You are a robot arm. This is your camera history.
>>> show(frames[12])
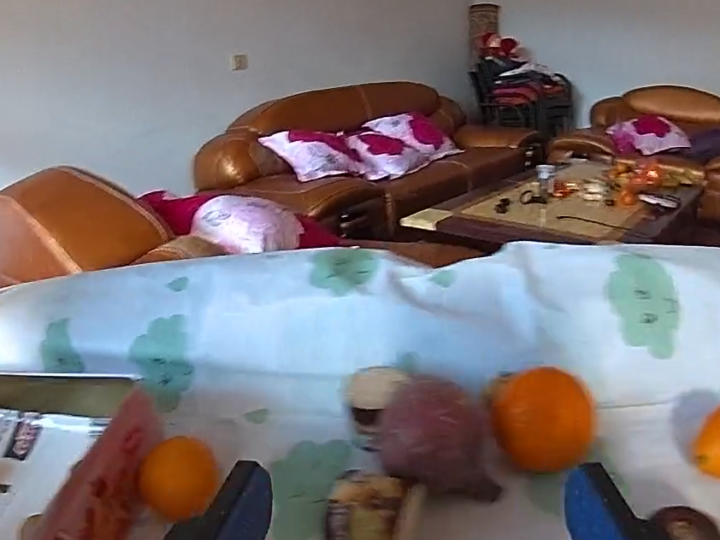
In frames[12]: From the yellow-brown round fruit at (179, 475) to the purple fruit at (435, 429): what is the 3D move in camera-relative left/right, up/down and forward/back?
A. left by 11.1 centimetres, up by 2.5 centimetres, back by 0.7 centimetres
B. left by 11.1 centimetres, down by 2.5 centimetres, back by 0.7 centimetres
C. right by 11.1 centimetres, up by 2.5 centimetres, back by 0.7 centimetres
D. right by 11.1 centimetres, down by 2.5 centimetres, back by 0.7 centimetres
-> C
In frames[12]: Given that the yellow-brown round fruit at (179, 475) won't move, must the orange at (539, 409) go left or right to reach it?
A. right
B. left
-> B
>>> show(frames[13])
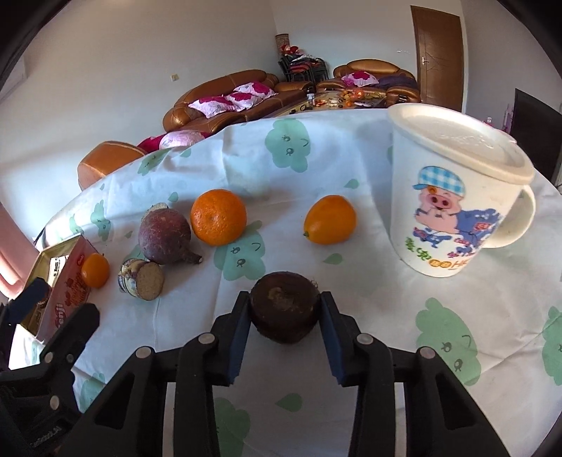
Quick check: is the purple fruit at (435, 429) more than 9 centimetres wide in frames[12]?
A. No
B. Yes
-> A
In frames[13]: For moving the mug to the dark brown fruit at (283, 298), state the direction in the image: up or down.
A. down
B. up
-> A
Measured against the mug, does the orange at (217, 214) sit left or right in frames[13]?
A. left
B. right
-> A
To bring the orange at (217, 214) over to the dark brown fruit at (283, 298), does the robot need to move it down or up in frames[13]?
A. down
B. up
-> A
